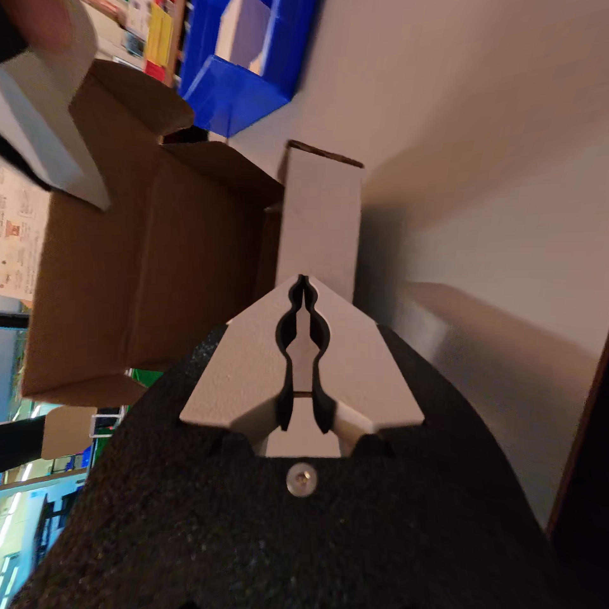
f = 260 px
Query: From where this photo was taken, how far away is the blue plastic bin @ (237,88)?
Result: 32.9 cm
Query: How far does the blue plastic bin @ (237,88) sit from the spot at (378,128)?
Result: 22.9 cm
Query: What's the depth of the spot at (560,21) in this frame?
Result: 12.5 cm
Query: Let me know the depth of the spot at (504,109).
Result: 14.1 cm
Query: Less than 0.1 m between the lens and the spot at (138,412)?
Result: yep
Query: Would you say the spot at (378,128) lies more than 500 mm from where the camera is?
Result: nope
